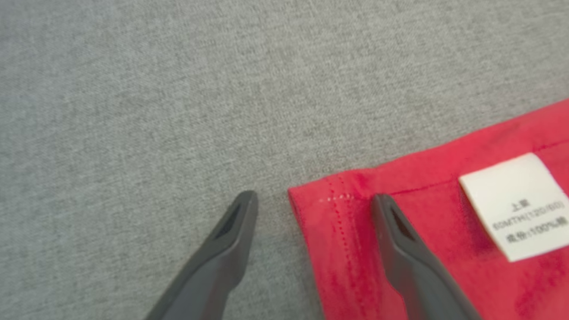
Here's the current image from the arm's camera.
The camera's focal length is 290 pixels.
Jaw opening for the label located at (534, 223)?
28 mm
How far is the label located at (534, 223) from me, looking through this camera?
89 mm
